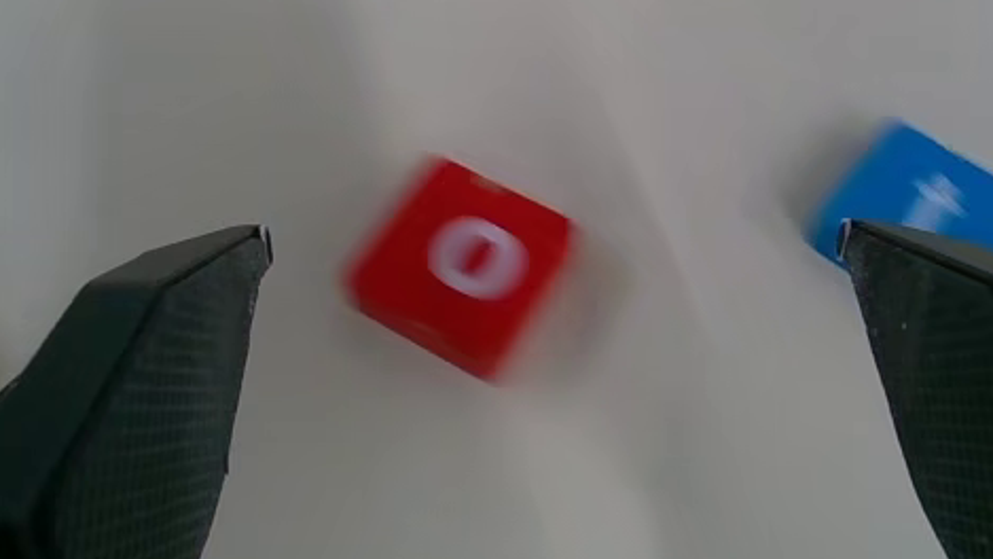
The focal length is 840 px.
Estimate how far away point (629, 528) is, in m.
0.134
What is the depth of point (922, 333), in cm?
8.5
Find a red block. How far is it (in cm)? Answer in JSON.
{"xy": [456, 274], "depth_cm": 14.3}
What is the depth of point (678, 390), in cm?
14.6
